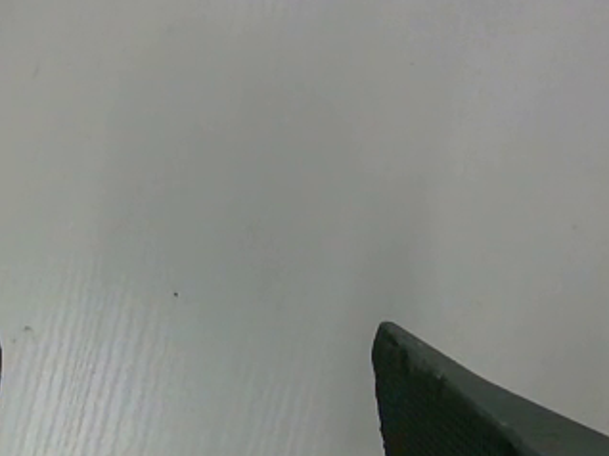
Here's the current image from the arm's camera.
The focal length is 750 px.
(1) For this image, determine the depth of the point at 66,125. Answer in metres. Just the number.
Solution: 0.332
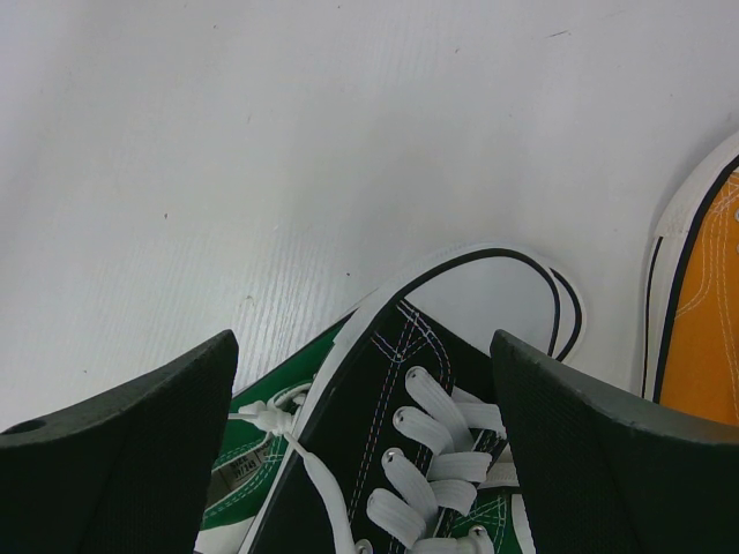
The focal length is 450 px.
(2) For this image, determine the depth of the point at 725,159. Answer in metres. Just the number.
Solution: 0.234
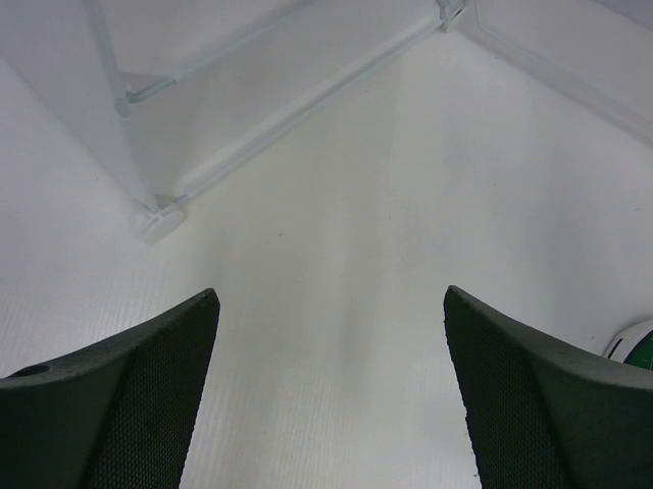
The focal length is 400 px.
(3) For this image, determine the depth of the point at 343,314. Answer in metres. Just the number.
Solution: 0.349
